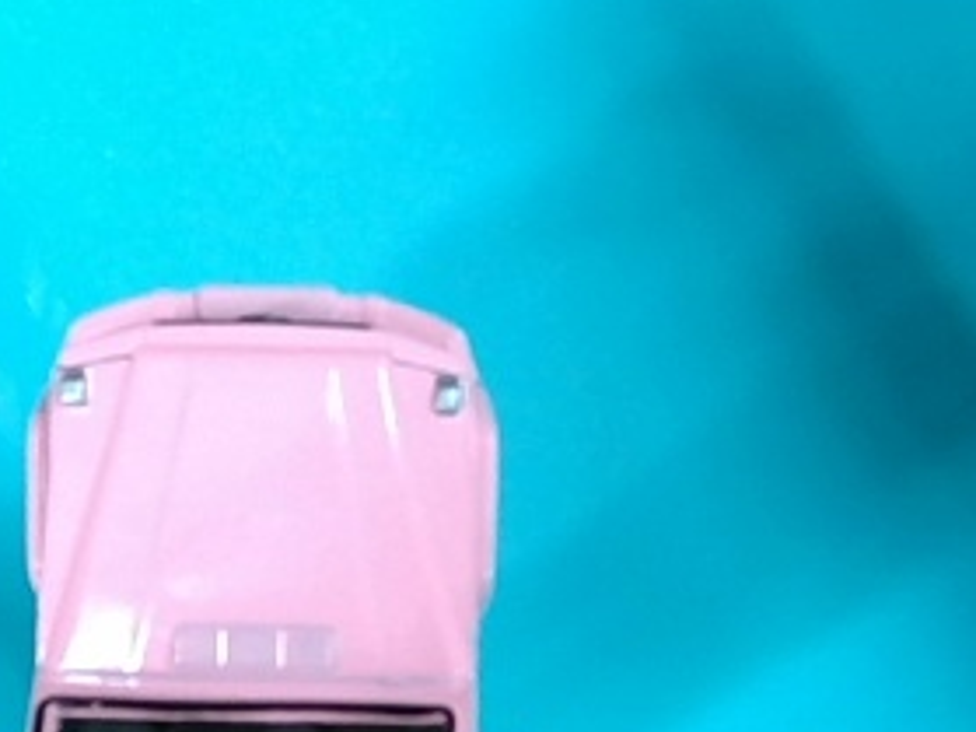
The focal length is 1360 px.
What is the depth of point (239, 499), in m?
0.14
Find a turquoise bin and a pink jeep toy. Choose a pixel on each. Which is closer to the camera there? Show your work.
Turquoise bin: at (718, 22), depth ≈ 28.9 cm
Pink jeep toy: at (260, 460), depth ≈ 14.3 cm
Compare the depths: 14.3 < 28.9
Closer to the camera: pink jeep toy
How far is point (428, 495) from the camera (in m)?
0.14
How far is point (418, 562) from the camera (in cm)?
14.2
